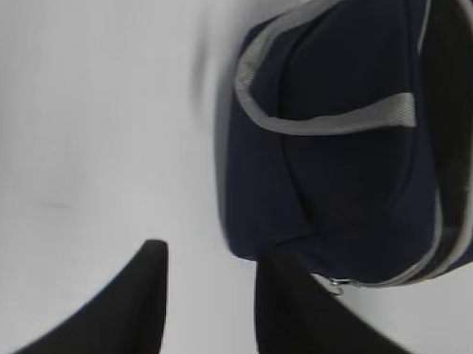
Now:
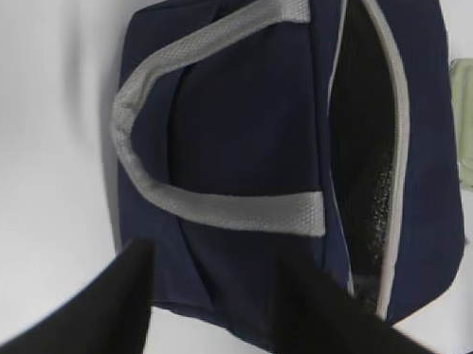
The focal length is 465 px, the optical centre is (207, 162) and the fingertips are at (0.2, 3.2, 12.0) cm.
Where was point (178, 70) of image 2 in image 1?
[293, 32]
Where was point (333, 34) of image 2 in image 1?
out of view
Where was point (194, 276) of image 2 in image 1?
[295, 204]
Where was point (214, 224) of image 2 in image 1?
[317, 134]
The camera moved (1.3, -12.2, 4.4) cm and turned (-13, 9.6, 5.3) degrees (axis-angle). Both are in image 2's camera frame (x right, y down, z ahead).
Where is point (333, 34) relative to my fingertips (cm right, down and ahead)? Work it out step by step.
Match in image 1: out of view, so can't triangulate
Depth ~ 22.7 cm
Right of the camera = (x - centre x) * depth / focal length = (333 - 207) * 22.7 / 465 = 6.2 cm
Down from the camera = (y - centre y) * depth / focal length = (34 - 162) * 22.7 / 465 = -6.2 cm
Offset = (right, down, depth) - fingertips = (6.2, -6.2, 22.7) - (0.2, 3.2, 12.0) = (6.0, -9.4, 10.7) cm
Between the fingers? no
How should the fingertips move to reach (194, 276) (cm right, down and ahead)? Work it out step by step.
Match in image 1: (295, 204)
Lens distortion: small
Corrected for the turn = (295, 204) rotated by (13, -9.6, -5.3) degrees = (215, 93)
Shift in y = 93 - 276 = -183 px
Pixels from centre = 93 - 162 = -69 px
Depth = (focal length * move down - pixels from centre * move ahead) / shift = (465 * (-12.2) - (-69) * 4.4) / (-183) = (-5673 - (-303.6)) / (-183) = -5369.4 / (-183) = 29.3 cm
Right of the camera = (x - centre x) * depth / focal length = (194 - 207) * 29.3 / 465 = -0.8 cm
Down from the camera = (y - centre y) * depth / focal length = (276 - 162) * 29.3 / 465 = 7.2 cm
Offset = (right, down, depth) - fingertips = (-0.8, 7.2, 29.3) - (0.2, 3.2, 12.0) = (-1.0, 4.0, 17.3) cm
Between the fingers? no
